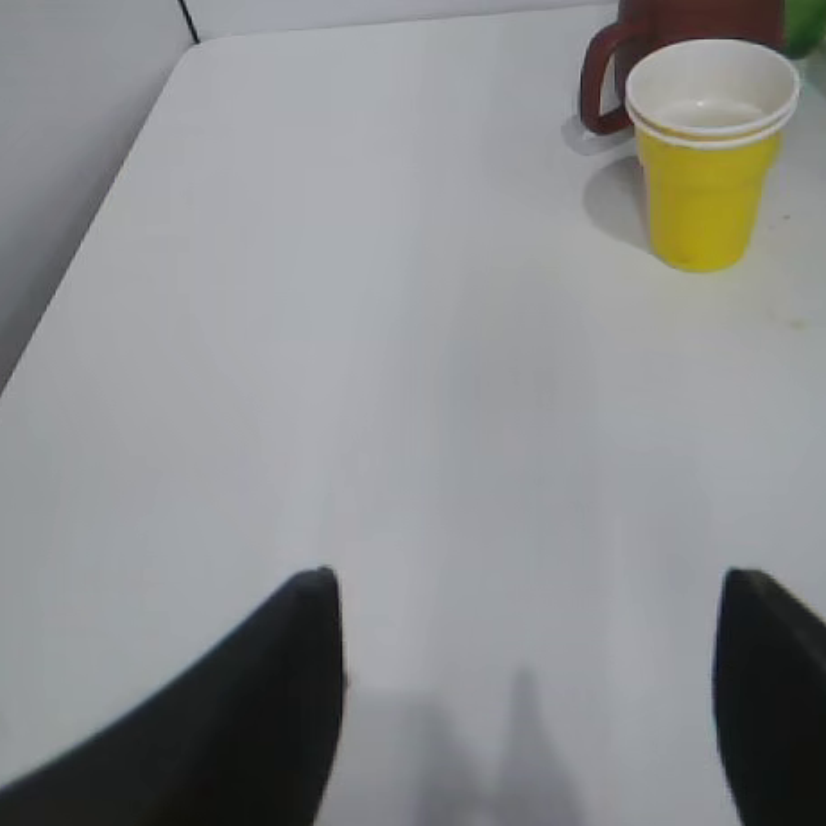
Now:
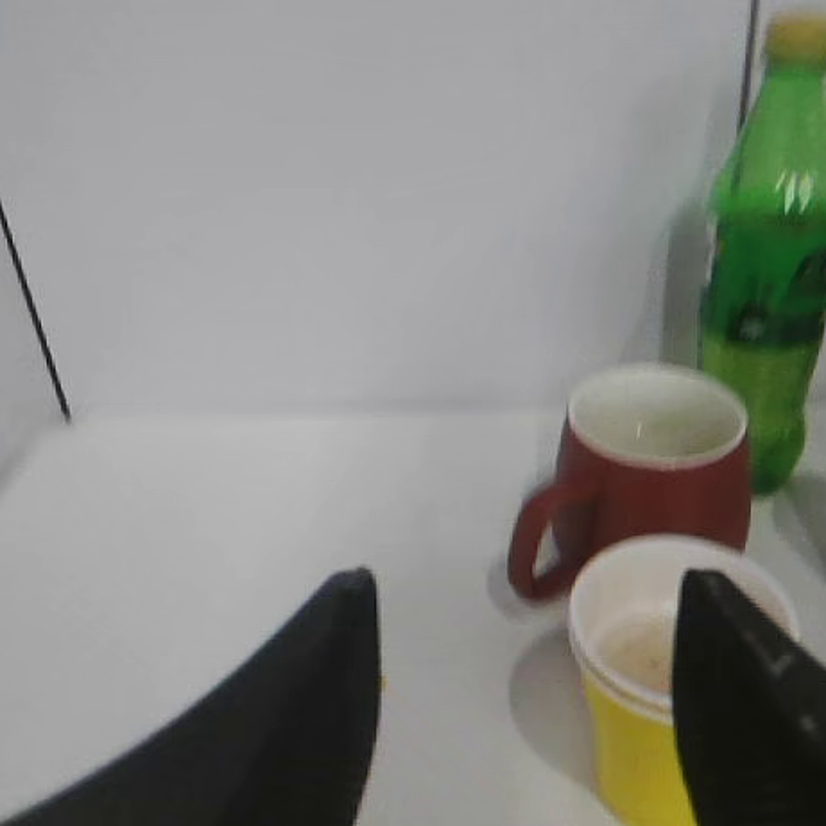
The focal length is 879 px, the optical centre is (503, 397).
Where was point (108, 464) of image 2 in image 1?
[234, 73]
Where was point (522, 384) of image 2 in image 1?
out of view
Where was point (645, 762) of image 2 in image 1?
[684, 201]
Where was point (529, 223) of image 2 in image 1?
out of view
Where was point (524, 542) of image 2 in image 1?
[591, 76]
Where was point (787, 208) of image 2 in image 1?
out of view
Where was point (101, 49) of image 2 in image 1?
out of view
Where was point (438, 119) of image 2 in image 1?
out of view
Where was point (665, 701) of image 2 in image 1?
[698, 140]
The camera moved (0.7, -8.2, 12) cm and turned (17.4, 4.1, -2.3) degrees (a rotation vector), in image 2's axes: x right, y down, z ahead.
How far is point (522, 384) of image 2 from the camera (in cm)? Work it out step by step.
In image 1: out of view, so can't triangulate
Estimated depth ≈ 57.0 cm
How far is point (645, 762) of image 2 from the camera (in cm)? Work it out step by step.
In image 1: (684, 201)
Lens distortion: small
Without the rotation = (684, 201) rotated by (-17.4, -4.1, 2.3) degrees = (618, 478)
Disparity in y = 478 − 762 = -284 px
Pixels from centre = 478 − 397 = 81 px
Depth = (focal length × move down − pixels from centre × move ahead) ÷ disparity = (879 × (-8.2) − 81 × 12) ÷ (-284) = (-7207.8 − 972) ÷ (-284) = -8179.8 ÷ (-284) = 28.8 cm
